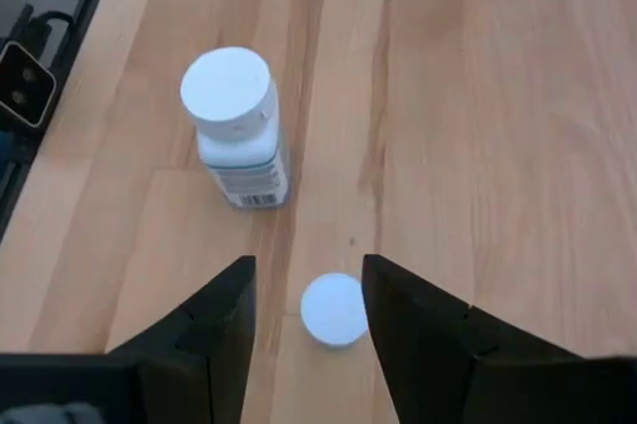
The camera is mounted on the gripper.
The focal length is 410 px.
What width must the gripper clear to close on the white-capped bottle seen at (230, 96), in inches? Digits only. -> 1.5
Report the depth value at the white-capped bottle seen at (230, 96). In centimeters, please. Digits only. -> 16.7
